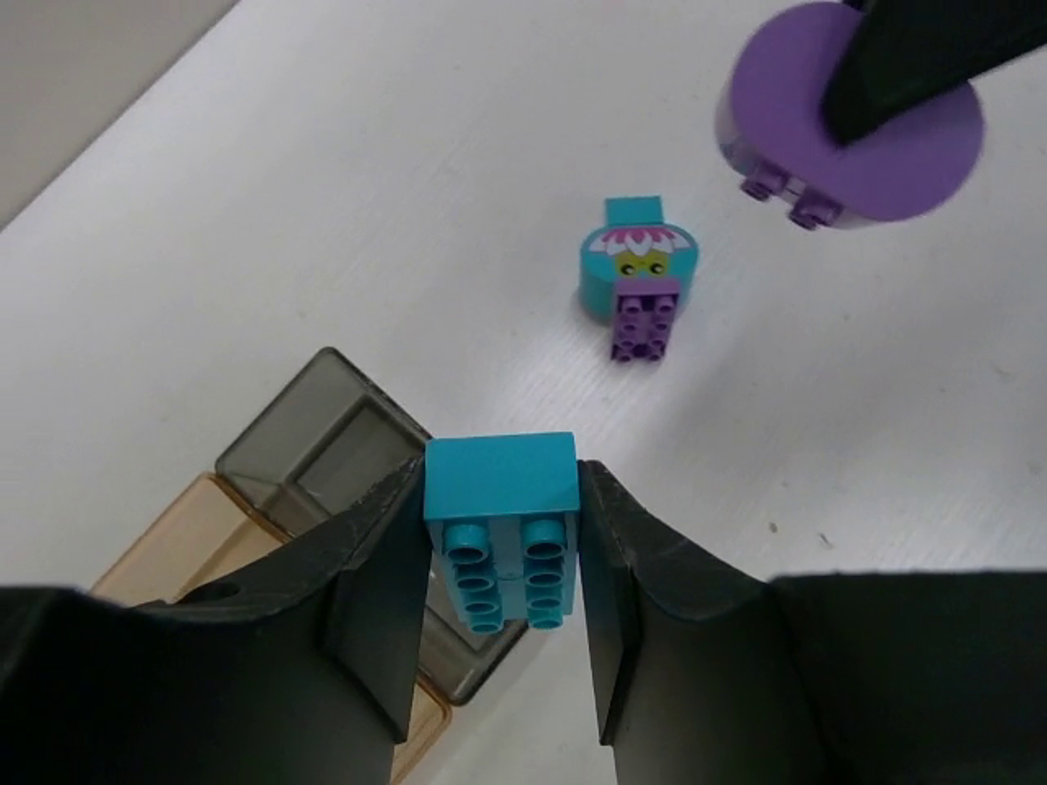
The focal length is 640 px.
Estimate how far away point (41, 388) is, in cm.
38.1
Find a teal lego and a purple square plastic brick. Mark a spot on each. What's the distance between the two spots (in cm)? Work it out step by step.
Teal lego: at (503, 499), depth ≈ 12.6 cm
Purple square plastic brick: at (645, 301), depth ≈ 31.4 cm
Gap in the image plane ≈ 9.2 cm
Depth gap = 31.4 - 12.6 = 18.8 cm
Straight-line distance = √(gap in the image plane² + depth gap²) = √(9.2² + 18.8²) = 20.9 cm
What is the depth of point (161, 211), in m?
0.41
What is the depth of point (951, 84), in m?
0.14
